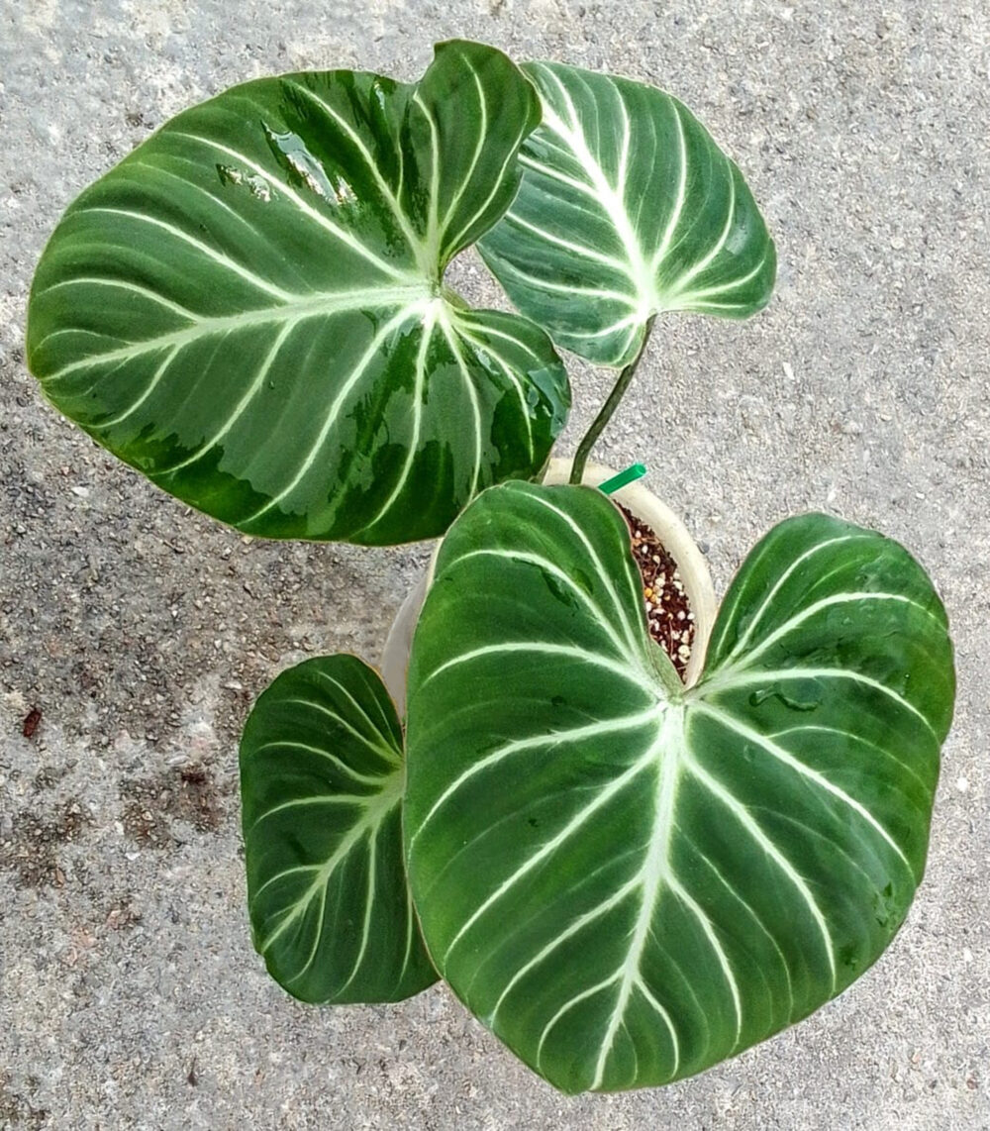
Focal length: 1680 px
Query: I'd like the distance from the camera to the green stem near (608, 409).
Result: Depth: 740 millimeters.
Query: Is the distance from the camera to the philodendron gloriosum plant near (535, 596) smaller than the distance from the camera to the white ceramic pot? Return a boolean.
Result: True
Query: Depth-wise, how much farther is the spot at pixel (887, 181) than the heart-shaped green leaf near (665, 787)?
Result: Approximately 455 millimeters.
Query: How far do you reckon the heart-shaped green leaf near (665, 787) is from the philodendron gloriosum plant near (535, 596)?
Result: About 88 millimeters apart.
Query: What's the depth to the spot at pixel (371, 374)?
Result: Maybe 650 millimeters.
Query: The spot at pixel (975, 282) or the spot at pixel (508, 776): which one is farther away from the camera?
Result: The spot at pixel (975, 282) is more distant.
